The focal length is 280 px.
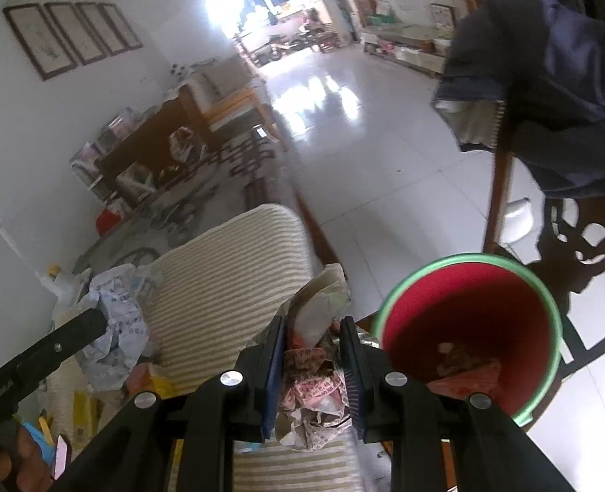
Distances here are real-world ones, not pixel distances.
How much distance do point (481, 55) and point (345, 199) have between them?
49.40 inches

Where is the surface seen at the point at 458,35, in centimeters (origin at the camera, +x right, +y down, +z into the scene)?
(24.3, -34.1, 30.5)

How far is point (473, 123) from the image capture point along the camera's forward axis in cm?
43.2

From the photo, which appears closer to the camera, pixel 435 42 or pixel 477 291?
pixel 477 291

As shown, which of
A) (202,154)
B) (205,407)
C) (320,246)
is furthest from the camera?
(320,246)

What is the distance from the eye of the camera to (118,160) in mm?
742

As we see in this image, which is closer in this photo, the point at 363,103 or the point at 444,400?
the point at 444,400

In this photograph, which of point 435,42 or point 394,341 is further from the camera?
point 435,42

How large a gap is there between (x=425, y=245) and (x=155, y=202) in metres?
1.042

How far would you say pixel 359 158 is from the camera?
1712mm

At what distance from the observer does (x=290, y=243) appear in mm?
386

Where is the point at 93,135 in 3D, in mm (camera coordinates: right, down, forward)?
(-1204, -646, 1202)

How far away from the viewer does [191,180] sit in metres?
0.691

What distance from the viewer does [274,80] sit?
382.1 centimetres

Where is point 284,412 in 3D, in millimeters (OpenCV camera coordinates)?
(-8, 70, 105)

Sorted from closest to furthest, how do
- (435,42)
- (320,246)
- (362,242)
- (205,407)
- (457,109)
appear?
(205,407) → (457,109) → (320,246) → (362,242) → (435,42)

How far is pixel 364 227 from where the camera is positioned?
1346 mm

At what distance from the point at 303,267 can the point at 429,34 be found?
2.739 metres

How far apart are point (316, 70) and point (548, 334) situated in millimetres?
4069

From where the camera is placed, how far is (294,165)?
1974 millimetres

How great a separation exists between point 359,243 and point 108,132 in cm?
151.8

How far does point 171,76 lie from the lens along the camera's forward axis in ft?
9.127

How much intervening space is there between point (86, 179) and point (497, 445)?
1.502 metres
